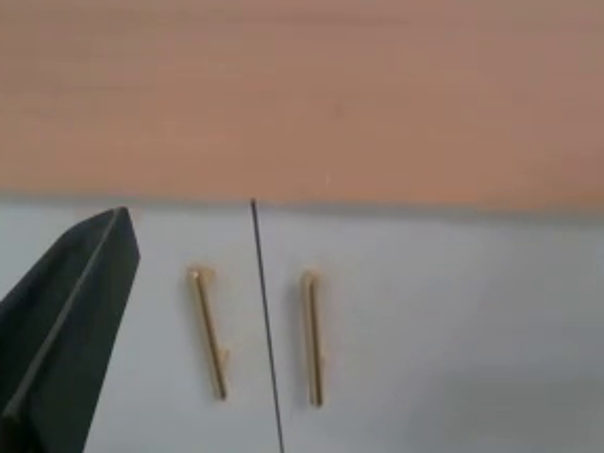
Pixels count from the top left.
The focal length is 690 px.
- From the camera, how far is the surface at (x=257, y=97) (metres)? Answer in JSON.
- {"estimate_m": 0.515}
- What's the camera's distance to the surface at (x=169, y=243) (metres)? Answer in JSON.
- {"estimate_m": 0.475}
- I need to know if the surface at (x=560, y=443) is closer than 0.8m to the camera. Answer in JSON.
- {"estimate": true}
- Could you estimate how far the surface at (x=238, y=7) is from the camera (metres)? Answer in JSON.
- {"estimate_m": 0.653}
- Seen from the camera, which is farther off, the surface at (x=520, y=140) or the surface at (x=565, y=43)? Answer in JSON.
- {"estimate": "surface at (x=565, y=43)"}
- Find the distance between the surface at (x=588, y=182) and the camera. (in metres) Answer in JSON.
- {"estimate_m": 0.423}
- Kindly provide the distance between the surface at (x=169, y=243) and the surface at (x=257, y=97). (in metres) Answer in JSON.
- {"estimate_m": 0.128}
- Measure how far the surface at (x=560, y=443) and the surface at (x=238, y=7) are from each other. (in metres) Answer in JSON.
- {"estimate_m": 0.506}
